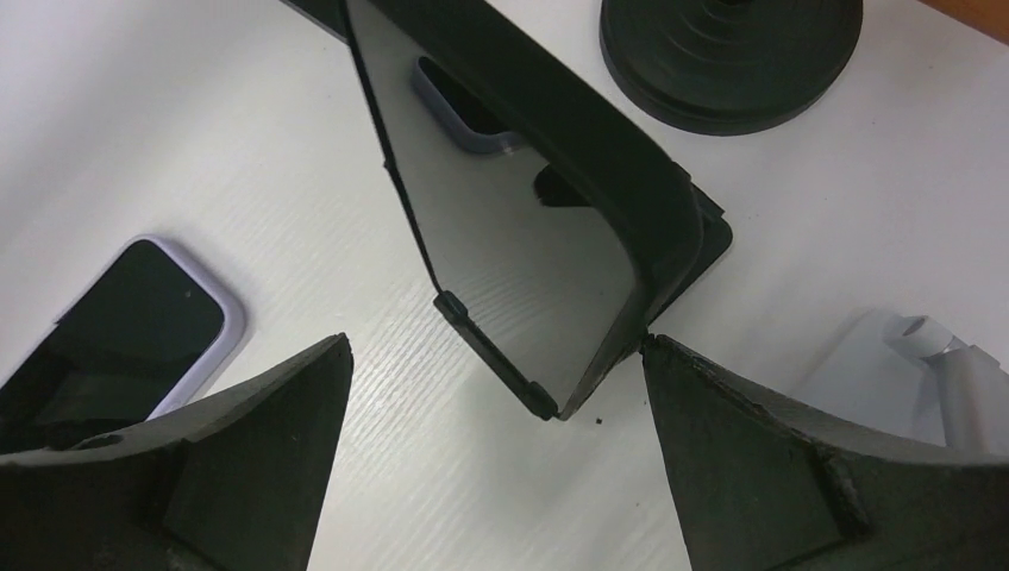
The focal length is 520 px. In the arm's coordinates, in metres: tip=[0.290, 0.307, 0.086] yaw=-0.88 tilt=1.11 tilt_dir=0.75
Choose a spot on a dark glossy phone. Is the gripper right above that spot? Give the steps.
Dark glossy phone: pixel (522, 262)
Going straight down, the gripper lands at: (507, 355)
Offset right in the image ~ 0.012 m
Offset up in the image ~ 0.011 m
Image right, in the arm's axes = (cos(yaw), sin(yaw)) = (cos(-0.88), sin(-0.88)) = (0.637, -0.771)
Image up, in the arm's axes = (-sin(yaw), cos(yaw)) = (0.771, 0.637)
Move = offset right * image right + offset up * image up = 0.012 * (0.637, -0.771) + 0.011 * (0.771, 0.637) = (0.016, -0.002) m
Goal = tip + move = (0.290, 0.307) + (0.016, -0.002) = (0.306, 0.305) m
Length of the move = sqrt(0.016**2 + (-0.002)**2) = 0.016 m
Lined up (within 0.02 m)? 0.016 < 0.02, so yes
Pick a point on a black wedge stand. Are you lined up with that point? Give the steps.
Black wedge stand: pixel (674, 226)
Going straight down, the gripper lands at: (507, 355)
Offset right in the image ~ 0.034 m
Offset up in the image ~ 0.005 m
Image right, in the arm's axes = (cos(yaw), sin(yaw)) = (cos(-0.88), sin(-0.88)) = (0.637, -0.771)
Image up, in the arm's axes = (-sin(yaw), cos(yaw)) = (0.771, 0.637)
Move = offset right * image right + offset up * image up = 0.034 * (0.637, -0.771) + 0.005 * (0.771, 0.637) = (0.026, -0.023) m
Goal = tip + move = (0.290, 0.307) + (0.026, -0.023) = (0.316, 0.284) m
Length of the move = sqrt(0.026**2 + (-0.023)**2) = 0.035 m
Lined up (within 0.02 m)? 0.035 >= 0.02, so no
